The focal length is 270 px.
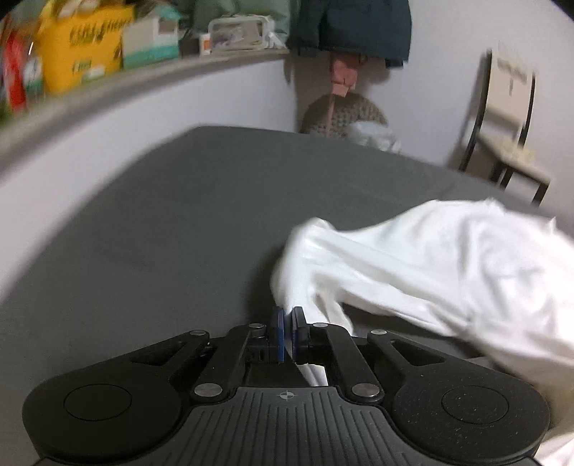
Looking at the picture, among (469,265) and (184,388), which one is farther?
(469,265)

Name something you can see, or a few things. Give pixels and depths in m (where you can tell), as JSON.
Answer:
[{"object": "woven basket", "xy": [344, 114], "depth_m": 1.250}, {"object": "chair", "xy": [509, 125]}]

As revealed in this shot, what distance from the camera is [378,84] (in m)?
1.191

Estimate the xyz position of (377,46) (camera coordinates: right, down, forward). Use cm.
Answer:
(38.4, -85.1, 82.7)

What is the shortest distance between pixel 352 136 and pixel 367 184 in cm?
96.6

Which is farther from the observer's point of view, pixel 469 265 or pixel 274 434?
pixel 469 265

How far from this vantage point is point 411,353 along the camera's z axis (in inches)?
3.11

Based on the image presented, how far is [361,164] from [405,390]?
1.184 ft

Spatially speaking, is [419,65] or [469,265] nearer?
[469,265]

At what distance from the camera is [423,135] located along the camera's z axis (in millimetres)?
1300

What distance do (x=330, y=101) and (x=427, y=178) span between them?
1017 millimetres

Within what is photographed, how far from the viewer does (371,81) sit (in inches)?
46.88

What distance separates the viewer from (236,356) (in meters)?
0.078

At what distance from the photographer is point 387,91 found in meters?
1.203

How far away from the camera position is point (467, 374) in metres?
0.058

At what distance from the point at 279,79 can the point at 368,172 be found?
0.889m

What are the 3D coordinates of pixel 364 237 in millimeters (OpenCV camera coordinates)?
(74, -13, 242)

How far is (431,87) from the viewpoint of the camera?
110.3 cm
